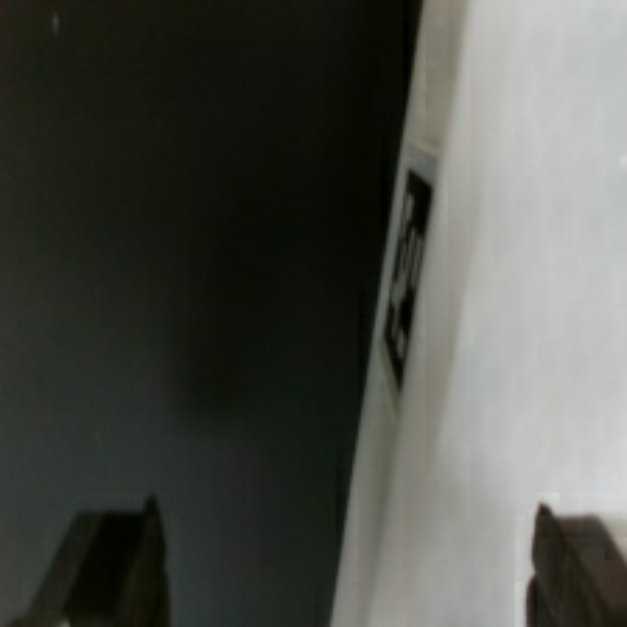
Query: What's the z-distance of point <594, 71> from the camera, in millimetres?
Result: 90
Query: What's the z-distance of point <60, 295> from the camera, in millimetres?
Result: 100
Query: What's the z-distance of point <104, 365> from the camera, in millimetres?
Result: 102
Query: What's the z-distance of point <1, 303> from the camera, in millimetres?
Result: 100
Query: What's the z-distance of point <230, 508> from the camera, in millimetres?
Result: 107
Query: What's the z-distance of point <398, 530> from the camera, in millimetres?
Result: 106
